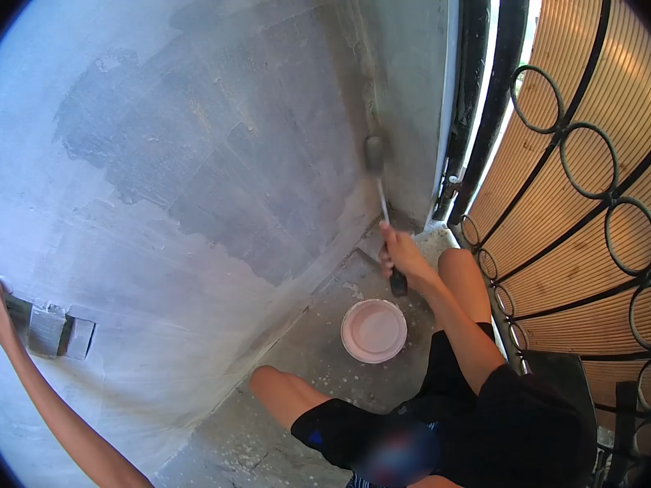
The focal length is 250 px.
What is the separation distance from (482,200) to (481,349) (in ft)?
1.14

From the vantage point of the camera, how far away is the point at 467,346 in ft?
1.12

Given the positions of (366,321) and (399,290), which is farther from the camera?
(366,321)

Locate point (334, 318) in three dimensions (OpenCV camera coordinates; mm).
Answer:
(28, 242, 791)

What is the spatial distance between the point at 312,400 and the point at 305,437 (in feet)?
0.33

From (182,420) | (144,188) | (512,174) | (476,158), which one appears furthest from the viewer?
(182,420)

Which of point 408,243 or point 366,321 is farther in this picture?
point 366,321

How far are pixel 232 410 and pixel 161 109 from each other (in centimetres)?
95.1

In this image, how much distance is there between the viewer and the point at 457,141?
445 mm

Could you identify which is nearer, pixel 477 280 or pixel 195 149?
pixel 195 149

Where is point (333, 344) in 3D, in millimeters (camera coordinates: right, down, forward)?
(25, 323, 761)

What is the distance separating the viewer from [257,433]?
712 mm

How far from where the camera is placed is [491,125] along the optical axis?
32.8 centimetres

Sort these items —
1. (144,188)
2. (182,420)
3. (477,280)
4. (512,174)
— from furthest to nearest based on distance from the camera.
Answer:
(182,420), (477,280), (512,174), (144,188)

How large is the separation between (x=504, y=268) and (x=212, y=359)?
2.573ft

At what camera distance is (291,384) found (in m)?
0.56

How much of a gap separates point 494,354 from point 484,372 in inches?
1.36

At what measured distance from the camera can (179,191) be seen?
0.872ft

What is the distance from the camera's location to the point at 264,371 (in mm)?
607

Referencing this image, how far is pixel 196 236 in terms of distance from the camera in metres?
0.33

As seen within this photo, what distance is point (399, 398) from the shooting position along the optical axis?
26.62 inches

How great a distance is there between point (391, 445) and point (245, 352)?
0.51 m

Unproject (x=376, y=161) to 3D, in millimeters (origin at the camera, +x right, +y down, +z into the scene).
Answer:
(116, -189, 545)
